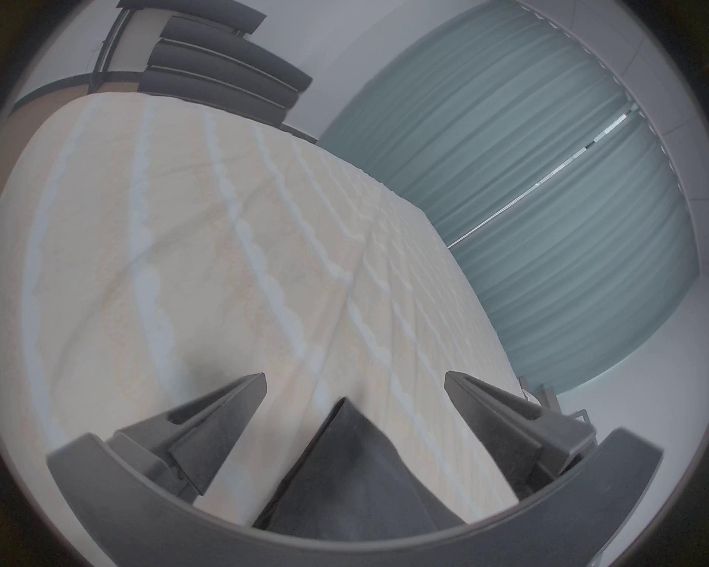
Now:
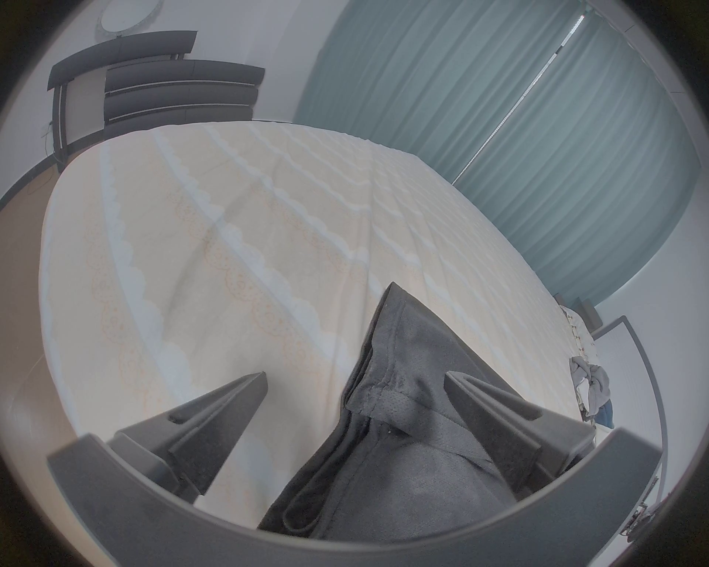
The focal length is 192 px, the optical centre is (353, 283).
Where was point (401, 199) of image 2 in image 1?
[394, 266]
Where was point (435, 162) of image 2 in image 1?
[438, 223]
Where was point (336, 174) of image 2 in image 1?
[329, 219]
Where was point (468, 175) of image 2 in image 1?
[465, 244]
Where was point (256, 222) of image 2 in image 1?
[185, 273]
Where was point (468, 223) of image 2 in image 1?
[455, 300]
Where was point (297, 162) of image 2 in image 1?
[288, 192]
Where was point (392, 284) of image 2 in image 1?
[345, 402]
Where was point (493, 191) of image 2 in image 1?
[486, 266]
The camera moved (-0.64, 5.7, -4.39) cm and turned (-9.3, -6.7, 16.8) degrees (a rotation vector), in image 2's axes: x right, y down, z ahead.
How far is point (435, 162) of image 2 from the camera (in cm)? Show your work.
In image 1: (438, 223)
Lens distortion: too large to triangulate
Depth ≈ 120.4 cm
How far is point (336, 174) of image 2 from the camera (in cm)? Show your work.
In image 1: (329, 219)
Lens distortion: too large to triangulate
Depth ≈ 27.2 cm
